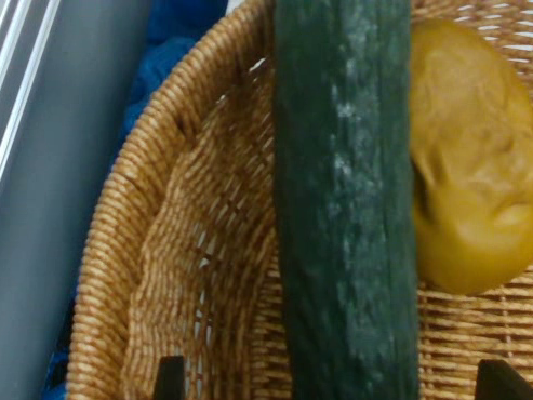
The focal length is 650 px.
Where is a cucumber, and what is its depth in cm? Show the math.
Position in the image: (346, 238)
Endpoints: (279, 241), (414, 237)
Size in the image = sqrt((414 - 279)^2 + (241 - 237)^2) = 135 px
True size ≈ 3.6 cm
Distance = focal length * true size / size in the image = 650 * 3.6 / 135 = 17.3 cm
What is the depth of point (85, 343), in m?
0.18
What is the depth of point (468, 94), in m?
0.20
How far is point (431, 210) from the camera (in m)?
0.19
